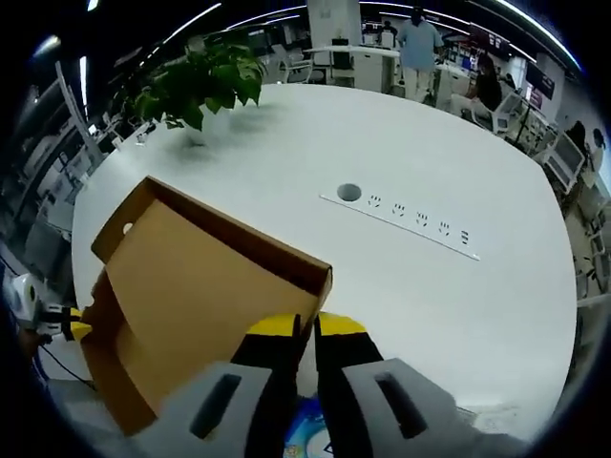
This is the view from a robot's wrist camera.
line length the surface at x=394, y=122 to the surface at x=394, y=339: 20.3 inches.
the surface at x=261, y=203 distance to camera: 13.2 inches.
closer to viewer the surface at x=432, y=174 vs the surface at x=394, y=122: The surface at x=432, y=174.
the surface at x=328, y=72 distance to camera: 128.2 inches.
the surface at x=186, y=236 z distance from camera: 7.5 inches.
